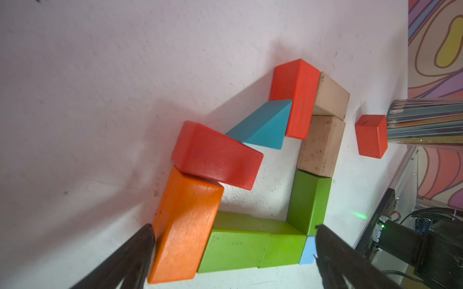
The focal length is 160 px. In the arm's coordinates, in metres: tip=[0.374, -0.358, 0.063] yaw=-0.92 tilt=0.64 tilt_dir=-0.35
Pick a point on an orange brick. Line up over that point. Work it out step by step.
Orange brick: at (192, 197)
Going straight down, the gripper lands at: (219, 218)
Gap right in the picture ≈ -0.018 m
Gap up in the picture ≈ 0.019 m
Picture right, in the arm's axes = (cos(yaw), sin(yaw)) = (cos(-0.92), sin(-0.92)) = (0.606, -0.796)
Picture up, in the arm's axes = (-sin(yaw), cos(yaw)) = (0.796, 0.606)
Move = gap right * picture right + gap up * picture up = -0.018 * (0.606, -0.796) + 0.019 * (0.796, 0.606) = (0.004, 0.026) m
Target = tip + move = (0.374, -0.358) + (0.004, 0.026) = (0.378, -0.332) m
Length of the move = sqrt(0.004^2 + 0.026^2) = 0.026 m
Lined up already (within 0.02 m)? 0.026 >= 0.02, so no
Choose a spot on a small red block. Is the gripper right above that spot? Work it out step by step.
Small red block: at (295, 82)
Going straight down, the gripper lands at: (219, 218)
Gap right in the picture ≈ 0.070 m
Gap up in the picture ≈ 0.090 m
Picture right, in the arm's axes = (cos(yaw), sin(yaw)) = (cos(-0.92), sin(-0.92)) = (0.606, -0.796)
Picture up, in the arm's axes = (-sin(yaw), cos(yaw)) = (0.796, 0.606)
Move = gap right * picture right + gap up * picture up = 0.070 * (0.606, -0.796) + 0.090 * (0.796, 0.606) = (0.114, -0.001) m
Target = tip + move = (0.374, -0.358) + (0.114, -0.001) = (0.488, -0.359) m
Length of the move = sqrt(0.114^2 + (-0.001)^2) = 0.114 m
Lined up (within 0.02 m)? 0.114 >= 0.02, so no
